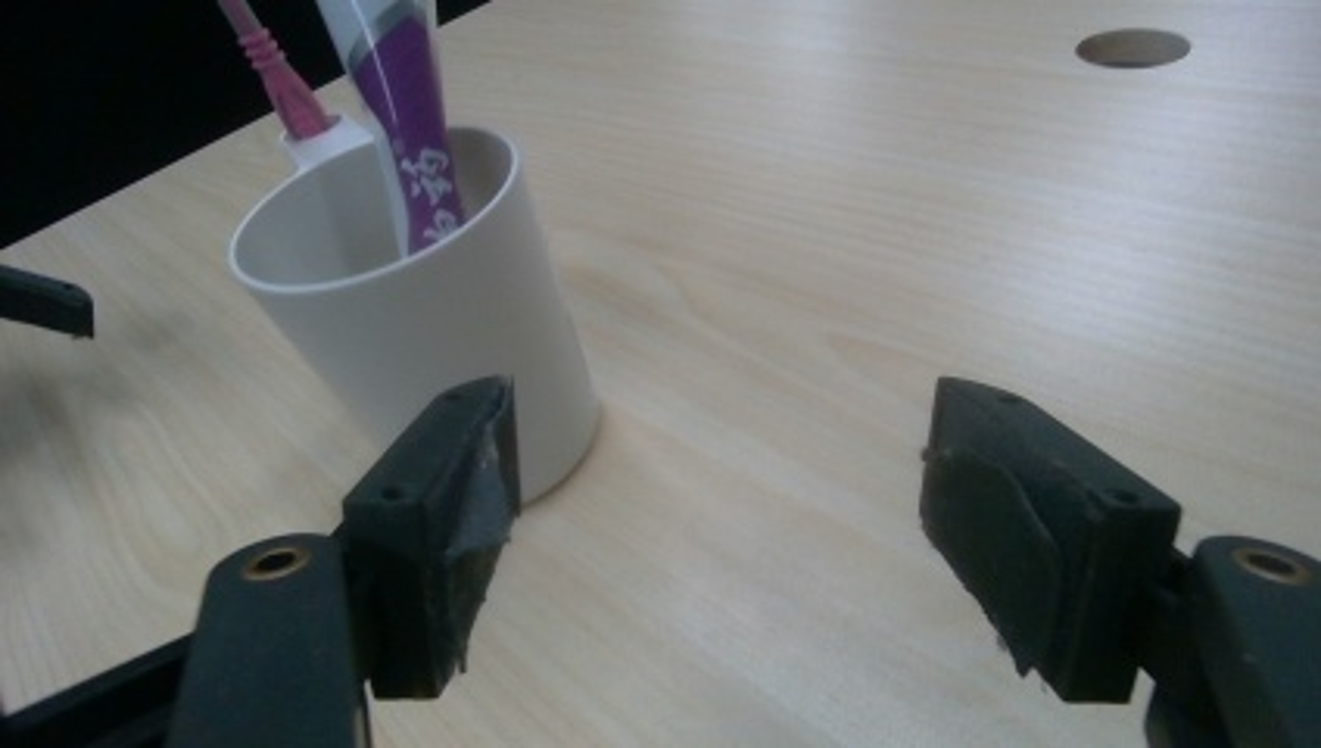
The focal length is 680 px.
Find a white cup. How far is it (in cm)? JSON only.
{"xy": [406, 325], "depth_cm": 15.6}
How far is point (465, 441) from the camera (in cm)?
8.1
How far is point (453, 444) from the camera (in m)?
0.080
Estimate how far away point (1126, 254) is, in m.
0.243
